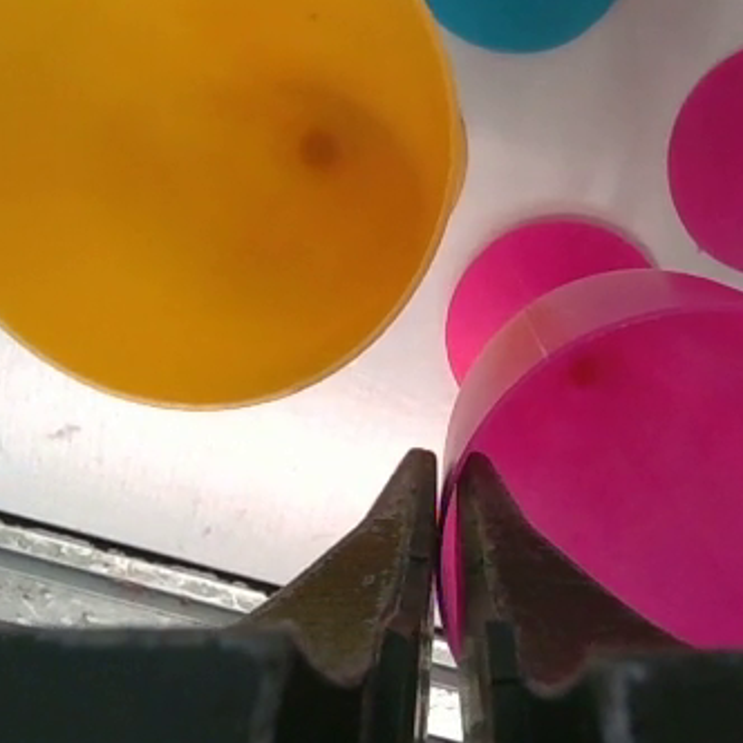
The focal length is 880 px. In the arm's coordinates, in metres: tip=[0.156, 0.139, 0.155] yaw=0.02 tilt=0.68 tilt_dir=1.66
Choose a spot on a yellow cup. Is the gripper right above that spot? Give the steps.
Yellow cup: at (175, 121)
Where the gripper would land: (464, 327)
Gap right in the image ~ -0.059 m
Gap up in the image ~ 0.059 m
Image right, in the arm's axes = (cos(yaw), sin(yaw)) = (cos(0.02), sin(0.02)) = (1.000, 0.020)
Image up, in the arm's axes = (-sin(yaw), cos(yaw)) = (-0.020, 1.000)
Move = gap right * image right + gap up * image up = -0.059 * (1.000, 0.020) + 0.059 * (-0.020, 1.000) = (-0.060, 0.058) m
Target = tip + move = (0.156, 0.139) + (-0.060, 0.058) = (0.096, 0.197) m
Distance to move = sqrt((-0.060)**2 + 0.058**2) = 0.083 m
Lined up (within 0.02 m)? 0.083 >= 0.02, so no
